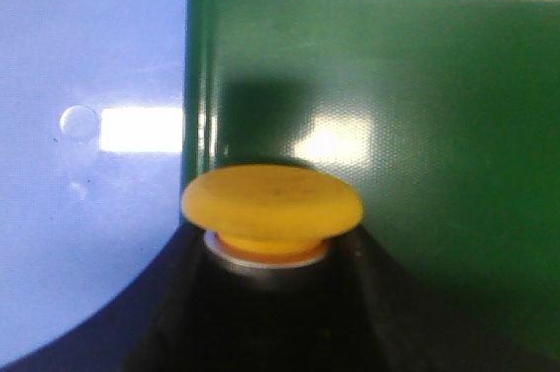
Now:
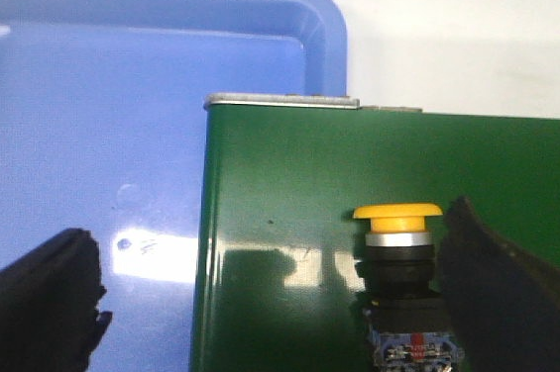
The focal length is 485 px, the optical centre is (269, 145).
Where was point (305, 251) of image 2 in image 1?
hidden
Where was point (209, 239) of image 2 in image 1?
hidden
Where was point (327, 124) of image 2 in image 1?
[397, 20]
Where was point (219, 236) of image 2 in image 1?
hidden
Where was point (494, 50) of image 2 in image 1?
out of view
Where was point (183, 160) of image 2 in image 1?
[156, 69]
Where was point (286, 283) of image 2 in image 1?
hidden
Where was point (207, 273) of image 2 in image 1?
hidden
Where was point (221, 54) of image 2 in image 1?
out of view
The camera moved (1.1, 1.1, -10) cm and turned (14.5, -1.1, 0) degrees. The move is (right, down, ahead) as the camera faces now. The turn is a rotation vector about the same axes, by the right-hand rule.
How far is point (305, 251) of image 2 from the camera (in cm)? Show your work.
Match in image 1: hidden, so can't triangulate
Depth by eye ≈ 23.3 cm
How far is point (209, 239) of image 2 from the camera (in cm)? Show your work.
Match in image 1: hidden, so can't triangulate
Depth by eye ≈ 23.6 cm
